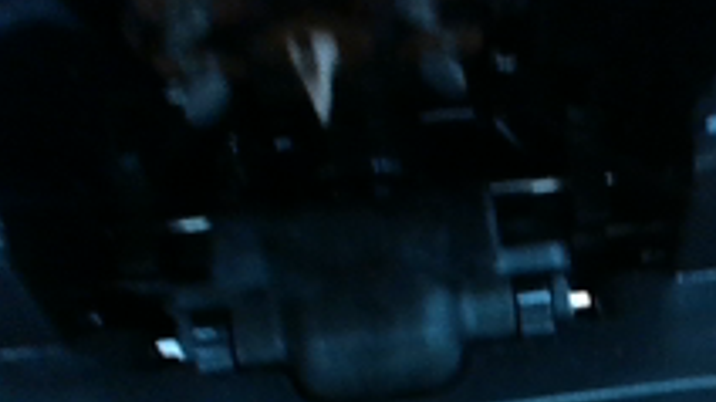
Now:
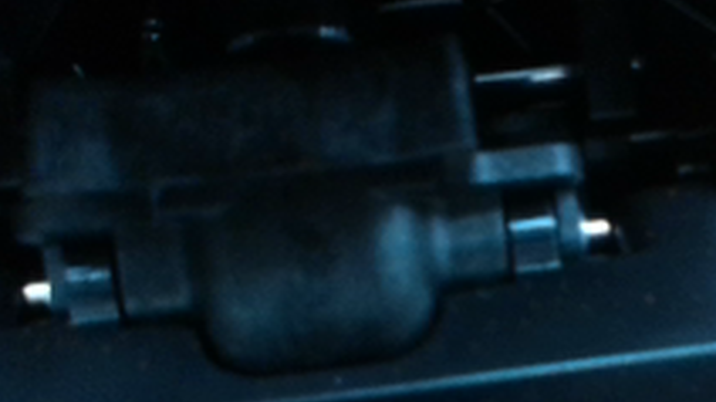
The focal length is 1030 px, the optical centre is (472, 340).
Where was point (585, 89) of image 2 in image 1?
[573, 198]
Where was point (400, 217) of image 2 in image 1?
[439, 294]
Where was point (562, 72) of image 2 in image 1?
[555, 184]
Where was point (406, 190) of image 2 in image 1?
[444, 275]
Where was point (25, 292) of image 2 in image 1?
[159, 346]
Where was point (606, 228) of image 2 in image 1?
[587, 300]
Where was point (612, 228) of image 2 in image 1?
[592, 299]
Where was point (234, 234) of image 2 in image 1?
[321, 306]
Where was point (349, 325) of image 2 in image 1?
[402, 371]
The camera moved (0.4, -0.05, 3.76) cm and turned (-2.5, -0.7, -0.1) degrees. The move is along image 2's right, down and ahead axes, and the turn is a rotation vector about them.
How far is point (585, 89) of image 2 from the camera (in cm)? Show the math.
Same point in image 1: (573, 198)
Lens distortion: small
Corrected for the turn = (573, 198) rotated by (2.5, 0.7, 0.1) degrees = (587, 152)
Shift in y = 152 - 89 = 63 px
Pixels from centre = 152 - 340 = -188 px
Depth = (focal length * move down - pixels from centre * move ahead) / shift = (1030 * (-0.05) - (-188) * 3.76) / 63 = (-51.5 - (-706.88)) / 63 = 655.38 / 63 = 10.4 cm
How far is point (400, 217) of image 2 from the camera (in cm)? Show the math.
Same point in image 1: (439, 294)
Lens distortion: small
Corrected for the turn = (439, 294) rotated by (2.5, 0.7, 0.1) degrees = (452, 249)
Shift in x = 452 - 400 = 52 px
Pixels from centre = 452 - 472 = -20 px
Depth = (focal length * move right - pixels from centre * move ahead) / shift = (1030 * 0.4 - (-20) * 3.76) / 52 = (412 - (-75.2)) / 52 = 487.2 / 52 = 9.4 cm
